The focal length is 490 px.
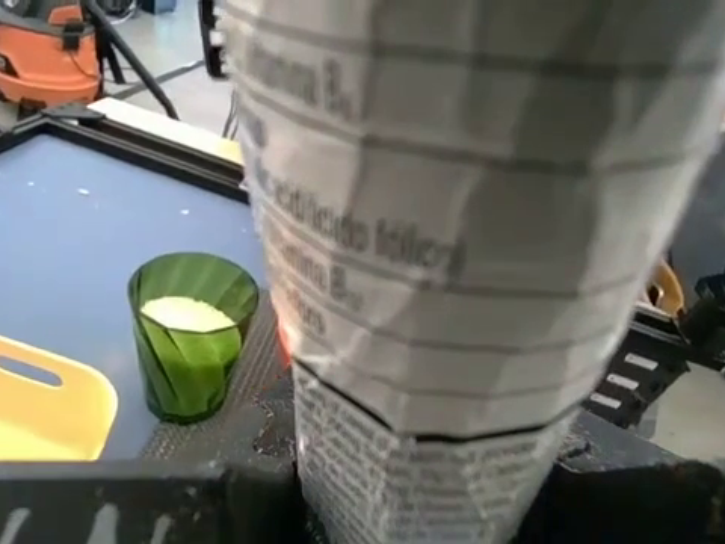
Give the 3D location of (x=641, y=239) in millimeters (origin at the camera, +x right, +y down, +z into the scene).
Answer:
(27, -3, 48)

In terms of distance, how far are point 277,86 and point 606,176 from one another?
3.1cm

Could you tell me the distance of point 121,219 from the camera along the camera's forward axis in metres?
0.568

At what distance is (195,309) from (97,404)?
0.097 meters

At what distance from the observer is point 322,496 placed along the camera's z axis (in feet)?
0.222

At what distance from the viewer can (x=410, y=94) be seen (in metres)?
0.041

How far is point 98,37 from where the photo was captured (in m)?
2.392

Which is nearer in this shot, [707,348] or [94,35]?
[707,348]

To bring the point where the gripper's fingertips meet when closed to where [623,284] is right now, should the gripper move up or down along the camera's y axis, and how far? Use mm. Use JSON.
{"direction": "up", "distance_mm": 19}

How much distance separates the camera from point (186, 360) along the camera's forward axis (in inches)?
13.09

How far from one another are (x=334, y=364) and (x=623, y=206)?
0.035m

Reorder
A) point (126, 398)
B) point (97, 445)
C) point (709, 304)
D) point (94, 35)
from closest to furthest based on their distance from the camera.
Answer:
point (97, 445) → point (126, 398) → point (709, 304) → point (94, 35)

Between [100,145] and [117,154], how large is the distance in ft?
0.085

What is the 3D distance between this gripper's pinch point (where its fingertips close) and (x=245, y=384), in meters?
0.353

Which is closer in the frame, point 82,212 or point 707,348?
point 82,212

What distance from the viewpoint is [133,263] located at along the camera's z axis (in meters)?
0.515

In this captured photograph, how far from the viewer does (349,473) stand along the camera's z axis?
0.063 meters

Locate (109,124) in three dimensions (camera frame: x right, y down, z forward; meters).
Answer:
(-0.370, -0.215, 0.703)

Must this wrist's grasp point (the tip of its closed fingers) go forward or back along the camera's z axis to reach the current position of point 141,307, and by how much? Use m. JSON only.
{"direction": "forward", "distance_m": 0.230}

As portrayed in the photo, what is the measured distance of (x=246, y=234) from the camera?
0.623 meters

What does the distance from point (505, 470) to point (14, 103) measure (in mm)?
2826

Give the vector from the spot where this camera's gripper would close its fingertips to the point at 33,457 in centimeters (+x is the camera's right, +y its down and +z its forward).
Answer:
(-23.4, 10.8, 21.8)

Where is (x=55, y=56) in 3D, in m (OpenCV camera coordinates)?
(-1.388, -0.971, 2.160)

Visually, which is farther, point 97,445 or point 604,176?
point 97,445

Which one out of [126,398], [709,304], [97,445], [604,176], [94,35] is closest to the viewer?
[604,176]

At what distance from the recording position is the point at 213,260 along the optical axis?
0.379 meters
